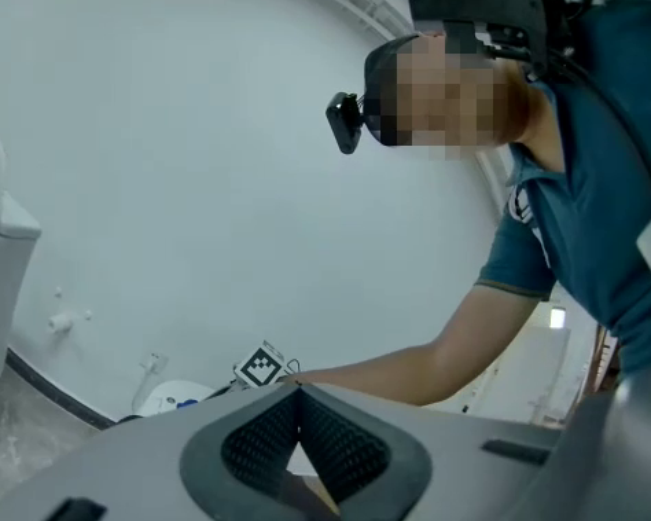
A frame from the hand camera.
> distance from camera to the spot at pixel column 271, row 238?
0.731 meters
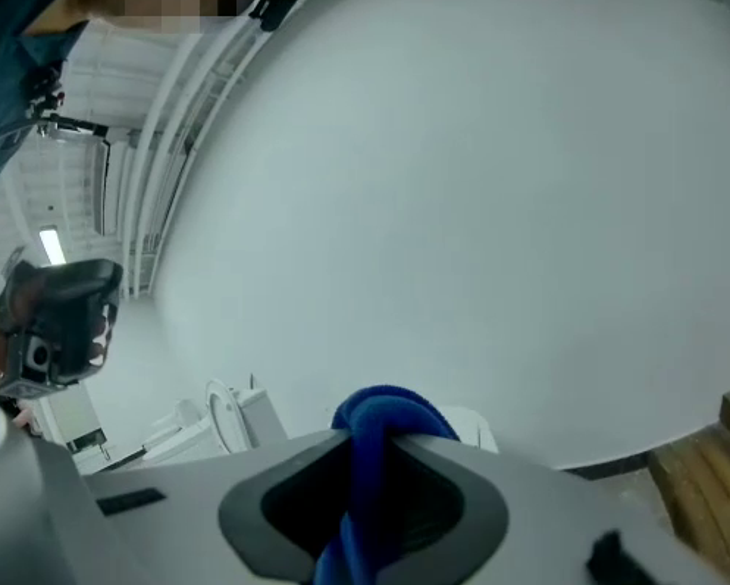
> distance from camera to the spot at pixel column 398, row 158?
0.691 meters
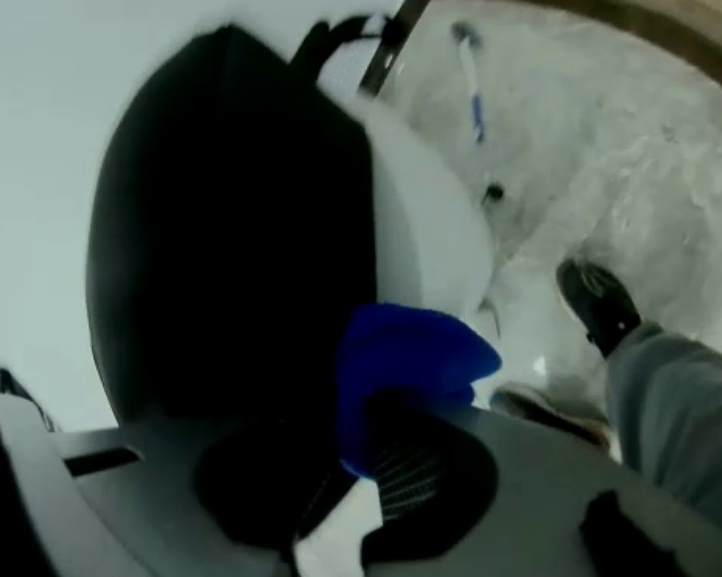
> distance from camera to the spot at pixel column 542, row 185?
0.425 meters
